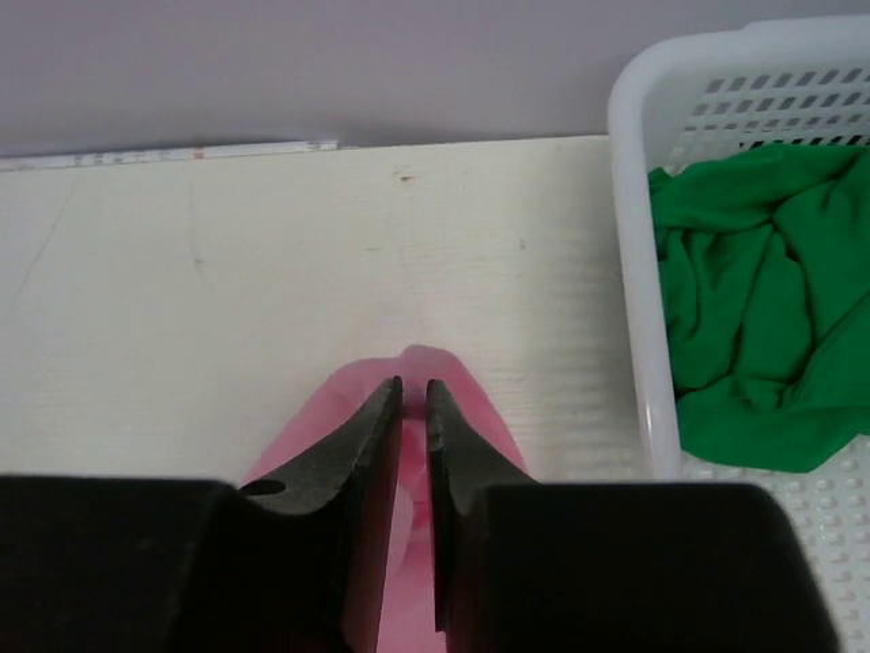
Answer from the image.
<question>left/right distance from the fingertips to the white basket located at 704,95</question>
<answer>12.8cm right</answer>
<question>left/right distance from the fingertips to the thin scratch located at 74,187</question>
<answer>21.7cm left</answer>
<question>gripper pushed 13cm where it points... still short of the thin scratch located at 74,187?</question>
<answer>Yes</answer>
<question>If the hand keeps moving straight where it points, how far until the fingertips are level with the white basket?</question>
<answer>Approx. 15.6cm</answer>
